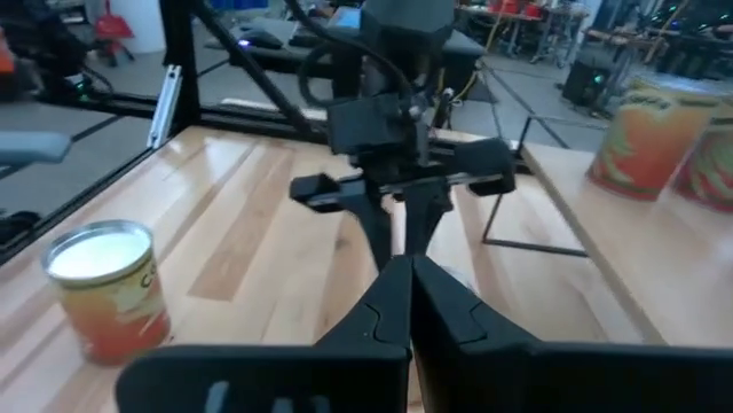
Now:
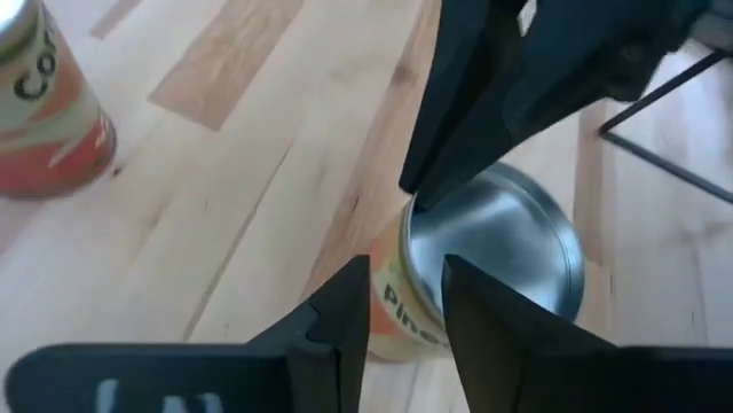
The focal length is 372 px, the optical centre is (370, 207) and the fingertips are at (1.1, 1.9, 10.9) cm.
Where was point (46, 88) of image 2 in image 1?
[150, 283]
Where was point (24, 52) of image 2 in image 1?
[144, 266]
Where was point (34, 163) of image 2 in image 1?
[133, 331]
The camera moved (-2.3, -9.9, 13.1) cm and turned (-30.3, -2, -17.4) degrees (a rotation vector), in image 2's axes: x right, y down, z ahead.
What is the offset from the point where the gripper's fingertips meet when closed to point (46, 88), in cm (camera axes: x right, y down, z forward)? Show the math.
Same point in image 1: (150, 283)
Lens distortion: small
Without the rotation = (150, 283) rotated by (30.3, 2, 17.4) degrees = (168, 10)
Disparity in x = 168 − 46 = 122 px
Pixels from centre = 168 − 370 = -202 px
Depth = (focal length × move right − pixels from centre × move ahead) ÷ disparity = (372 × (-2.3) − (-202) × 13.1) ÷ 122 = (-855.6 − (-2646.2)) ÷ 122 = 1790.6 ÷ 122 = 14.7 cm
Right of the camera ≈ -13.0 cm
Down from the camera ≈ -4.7 cm
From the fingertips = (right, down, depth) − fingertips = (-13.0, -4.7, 14.7) − (1.1, 1.9, 10.9) = (-14.1, -6.6, 3.8) cm
Between the fingers? no
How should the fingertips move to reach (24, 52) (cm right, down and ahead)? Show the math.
Same point in image 1: (144, 266)
Lens distortion: small
Without the rotation = (144, 266) rotated by (30.3, 2, 17.4) degrees = (162, -12)
Disparity in x = 162 − 24 = 138 px
Pixels from centre = 162 − 370 = -208 px
Depth = (focal length × move right − pixels from centre × move ahead) ÷ disparity = (372 × (-2.3) − (-208) × 13.1) ÷ 138 = (-855.6 − (-2724.8)) ÷ 138 = 1869.2 ÷ 138 = 13.5 cm
Right of the camera ≈ -12.7 cm
Down from the camera ≈ -5.7 cm
From the fingertips = (right, down, depth) − fingertips = (-12.7, -5.7, 13.5) − (1.1, 1.9, 10.9) = (-13.8, -7.6, 2.6) cm
Between the fingers? no
